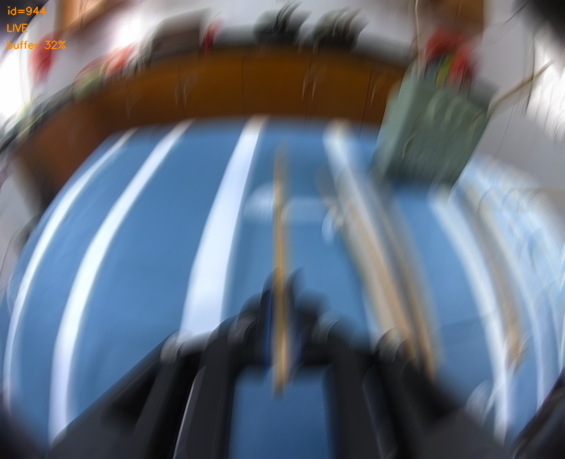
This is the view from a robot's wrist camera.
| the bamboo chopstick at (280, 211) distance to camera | 0.174 m |
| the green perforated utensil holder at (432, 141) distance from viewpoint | 0.190 m |
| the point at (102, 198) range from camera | 0.212 m |
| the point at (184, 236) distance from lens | 0.179 m |
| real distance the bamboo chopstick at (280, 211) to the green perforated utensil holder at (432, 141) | 0.195 m |
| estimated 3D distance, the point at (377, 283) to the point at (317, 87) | 1.296 m |
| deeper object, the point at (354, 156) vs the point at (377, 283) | The point at (354, 156) |
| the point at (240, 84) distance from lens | 1.050 m |
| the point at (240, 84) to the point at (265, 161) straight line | 1.120 m |
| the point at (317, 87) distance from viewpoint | 1.088 m |
